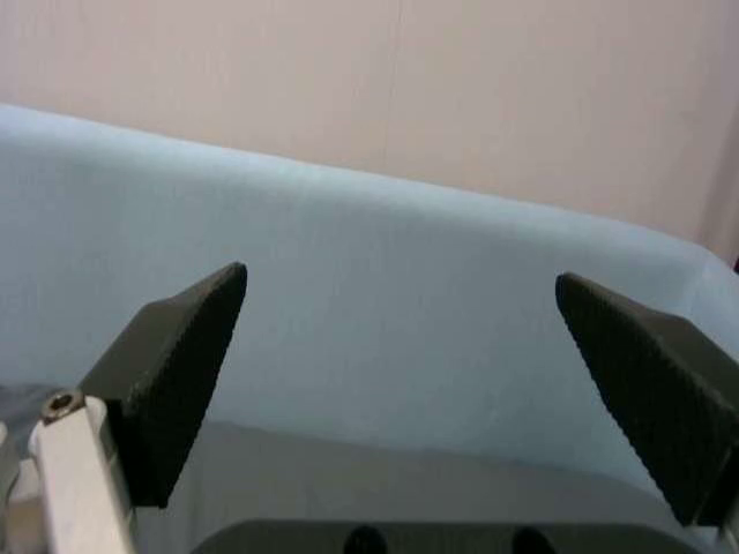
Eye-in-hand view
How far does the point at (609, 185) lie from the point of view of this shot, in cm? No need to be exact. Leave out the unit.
75
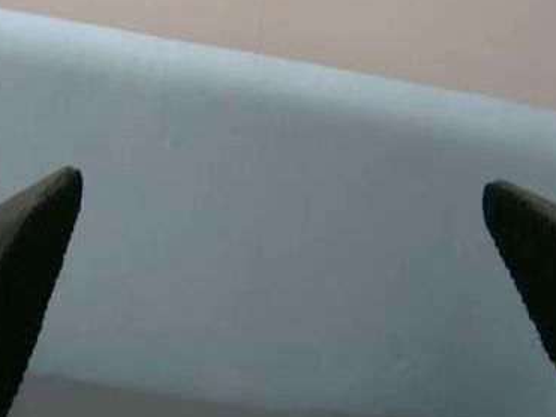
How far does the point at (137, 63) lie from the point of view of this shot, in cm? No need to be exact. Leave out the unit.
36
